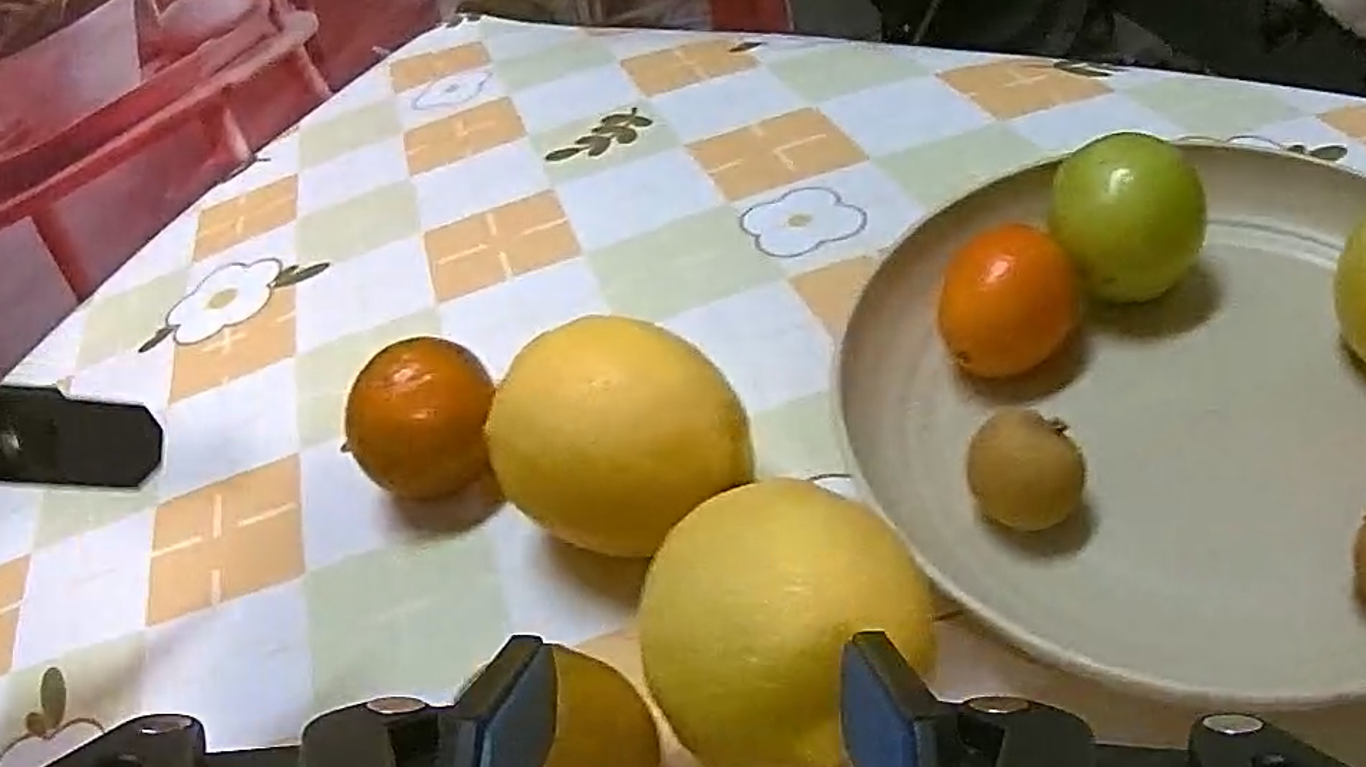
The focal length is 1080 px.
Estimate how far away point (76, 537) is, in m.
0.319
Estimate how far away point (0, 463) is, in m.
0.177
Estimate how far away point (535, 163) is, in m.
0.438
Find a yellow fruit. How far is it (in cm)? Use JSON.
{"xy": [759, 592], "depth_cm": 18.5}
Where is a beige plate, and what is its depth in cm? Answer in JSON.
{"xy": [1237, 443], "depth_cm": 24.3}
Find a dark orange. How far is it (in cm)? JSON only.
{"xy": [1006, 293], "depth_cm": 26.1}
